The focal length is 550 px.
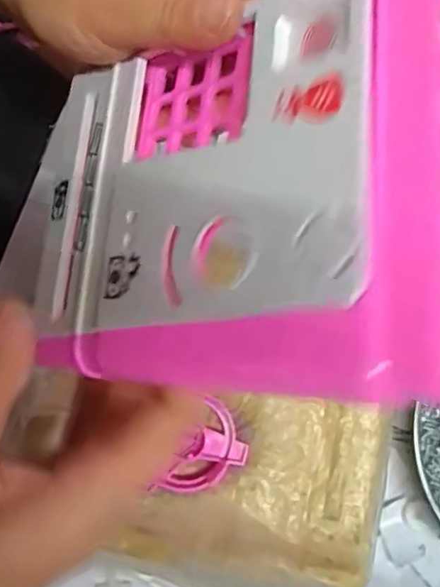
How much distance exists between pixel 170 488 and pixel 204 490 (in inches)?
0.67

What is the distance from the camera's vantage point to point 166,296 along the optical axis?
178 millimetres

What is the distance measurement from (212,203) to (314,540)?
0.199 metres

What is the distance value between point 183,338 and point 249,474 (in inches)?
5.77

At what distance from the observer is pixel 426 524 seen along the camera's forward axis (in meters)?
0.316

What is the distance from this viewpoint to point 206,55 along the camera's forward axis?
0.199 metres

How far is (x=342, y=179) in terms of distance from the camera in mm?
144

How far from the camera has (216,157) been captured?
6.72 inches

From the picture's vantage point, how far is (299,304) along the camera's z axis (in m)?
0.148

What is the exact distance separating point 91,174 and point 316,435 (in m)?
0.177

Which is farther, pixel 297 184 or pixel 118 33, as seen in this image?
pixel 118 33

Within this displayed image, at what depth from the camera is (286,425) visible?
0.974 ft

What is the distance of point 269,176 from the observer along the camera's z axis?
0.519 feet

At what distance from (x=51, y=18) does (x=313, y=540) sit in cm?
26.5

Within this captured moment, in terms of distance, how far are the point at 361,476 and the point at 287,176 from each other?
0.196m

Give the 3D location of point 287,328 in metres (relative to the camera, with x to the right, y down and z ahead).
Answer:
(0.019, 0.008, 0.152)

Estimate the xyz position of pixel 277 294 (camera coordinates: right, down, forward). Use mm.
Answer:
(16, -1, 151)

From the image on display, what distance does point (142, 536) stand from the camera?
281 mm

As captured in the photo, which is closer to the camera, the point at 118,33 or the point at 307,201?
the point at 307,201

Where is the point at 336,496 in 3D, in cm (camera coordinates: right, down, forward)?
(6.0, 9.9, 29.3)
